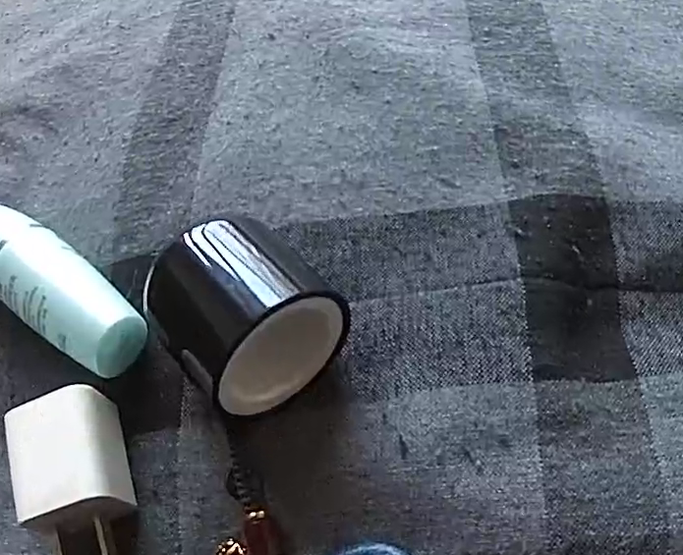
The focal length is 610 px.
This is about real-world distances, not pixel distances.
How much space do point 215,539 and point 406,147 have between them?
0.119m

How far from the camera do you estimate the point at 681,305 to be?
0.138m

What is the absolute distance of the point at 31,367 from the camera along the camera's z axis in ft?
0.544

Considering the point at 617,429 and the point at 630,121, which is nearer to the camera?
the point at 617,429

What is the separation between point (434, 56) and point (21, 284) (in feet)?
0.477

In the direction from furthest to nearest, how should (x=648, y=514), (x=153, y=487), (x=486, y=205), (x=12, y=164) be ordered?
(x=12, y=164) > (x=486, y=205) > (x=153, y=487) > (x=648, y=514)

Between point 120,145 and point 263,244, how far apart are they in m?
0.098

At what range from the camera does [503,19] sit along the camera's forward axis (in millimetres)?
205

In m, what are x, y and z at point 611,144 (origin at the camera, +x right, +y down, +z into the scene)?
(0.077, -0.044, 0.167)

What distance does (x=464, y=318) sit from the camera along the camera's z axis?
144mm

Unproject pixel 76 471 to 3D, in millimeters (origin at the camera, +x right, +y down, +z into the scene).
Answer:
(-63, 40, 126)

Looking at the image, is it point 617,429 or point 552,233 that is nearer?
point 617,429

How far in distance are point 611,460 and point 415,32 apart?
6.24 inches

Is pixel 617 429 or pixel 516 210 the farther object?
pixel 516 210

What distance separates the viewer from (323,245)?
164 mm

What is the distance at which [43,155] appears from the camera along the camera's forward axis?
0.212 m

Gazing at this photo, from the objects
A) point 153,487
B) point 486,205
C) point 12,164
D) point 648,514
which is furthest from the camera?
point 12,164

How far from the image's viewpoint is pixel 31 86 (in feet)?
0.771

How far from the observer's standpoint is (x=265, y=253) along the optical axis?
13.3 centimetres

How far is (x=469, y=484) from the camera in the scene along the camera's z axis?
12.4cm

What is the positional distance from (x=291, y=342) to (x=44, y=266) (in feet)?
0.263

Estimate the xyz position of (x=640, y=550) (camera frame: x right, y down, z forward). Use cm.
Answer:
(6.5, 5.7, 10.9)

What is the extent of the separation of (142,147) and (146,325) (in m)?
0.069
